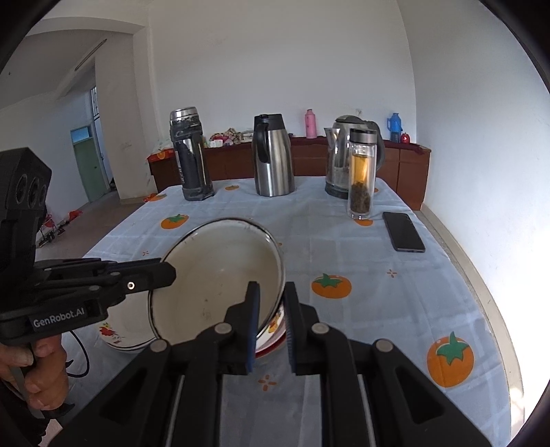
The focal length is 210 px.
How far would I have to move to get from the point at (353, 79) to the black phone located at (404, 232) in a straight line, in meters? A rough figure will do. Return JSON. {"value_m": 2.4}
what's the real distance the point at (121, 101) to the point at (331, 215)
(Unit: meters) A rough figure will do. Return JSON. {"value_m": 3.9}
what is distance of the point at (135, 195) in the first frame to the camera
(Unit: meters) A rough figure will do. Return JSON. {"value_m": 3.3}
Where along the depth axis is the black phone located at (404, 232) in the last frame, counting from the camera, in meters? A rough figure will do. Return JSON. {"value_m": 0.4}
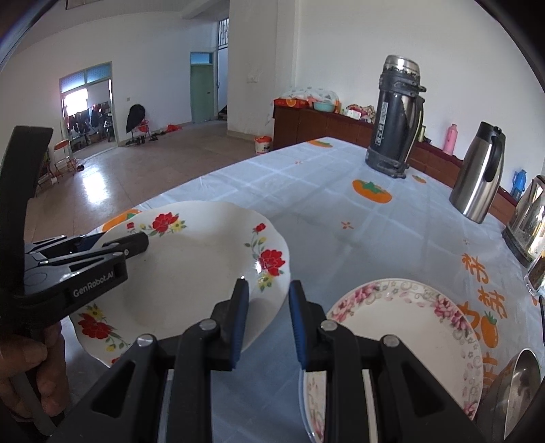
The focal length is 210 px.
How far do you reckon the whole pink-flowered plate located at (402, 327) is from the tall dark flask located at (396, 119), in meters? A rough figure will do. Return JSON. {"value_m": 0.5}
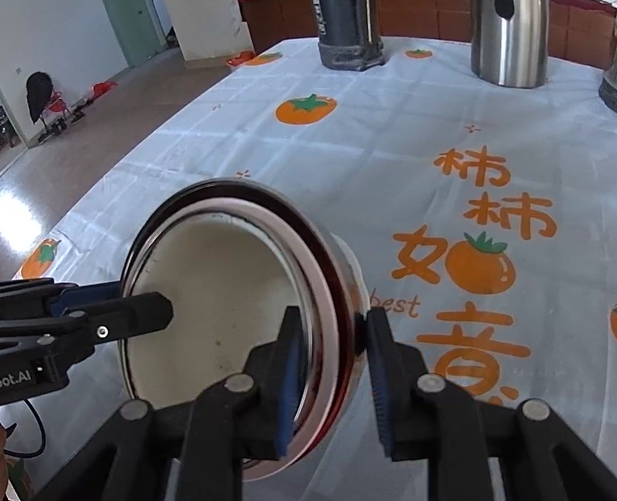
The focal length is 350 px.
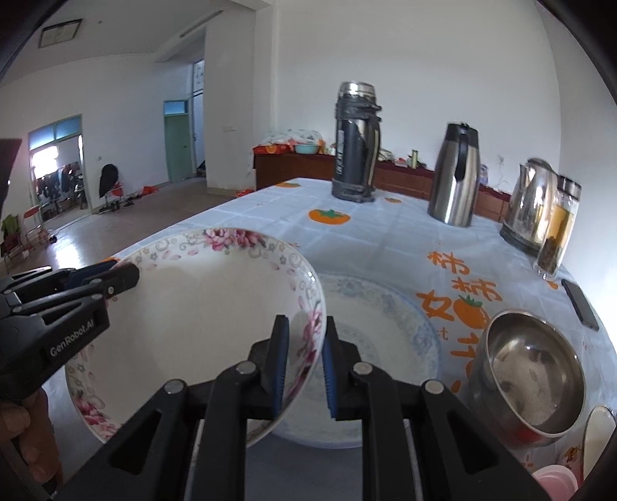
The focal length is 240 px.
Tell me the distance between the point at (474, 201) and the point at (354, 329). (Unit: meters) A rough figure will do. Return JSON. {"value_m": 0.5}
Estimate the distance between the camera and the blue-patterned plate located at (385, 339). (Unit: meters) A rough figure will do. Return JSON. {"value_m": 0.2}
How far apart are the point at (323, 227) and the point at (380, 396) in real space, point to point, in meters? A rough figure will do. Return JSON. {"value_m": 0.4}
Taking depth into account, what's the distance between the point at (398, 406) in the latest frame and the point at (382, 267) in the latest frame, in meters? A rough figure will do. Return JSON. {"value_m": 0.3}
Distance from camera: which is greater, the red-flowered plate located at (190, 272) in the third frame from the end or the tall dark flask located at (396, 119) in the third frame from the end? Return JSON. {"value": "tall dark flask"}
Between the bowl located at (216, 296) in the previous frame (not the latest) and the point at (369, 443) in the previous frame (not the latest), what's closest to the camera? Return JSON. {"value": "bowl located at (216, 296) in the previous frame (not the latest)"}
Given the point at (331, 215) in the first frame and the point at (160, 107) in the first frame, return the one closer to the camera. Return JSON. {"value": "point at (331, 215) in the first frame"}
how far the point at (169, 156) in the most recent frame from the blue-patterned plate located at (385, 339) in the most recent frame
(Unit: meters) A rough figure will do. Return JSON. {"value_m": 6.3}
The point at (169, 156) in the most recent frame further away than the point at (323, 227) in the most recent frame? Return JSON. {"value": true}
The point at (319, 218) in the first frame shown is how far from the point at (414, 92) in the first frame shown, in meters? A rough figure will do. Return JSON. {"value_m": 2.7}
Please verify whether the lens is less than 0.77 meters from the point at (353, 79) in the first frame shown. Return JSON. {"value": false}
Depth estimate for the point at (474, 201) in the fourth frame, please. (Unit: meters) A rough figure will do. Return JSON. {"value_m": 0.5}
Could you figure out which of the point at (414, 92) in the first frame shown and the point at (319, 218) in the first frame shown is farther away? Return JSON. {"value": "point at (414, 92) in the first frame shown"}
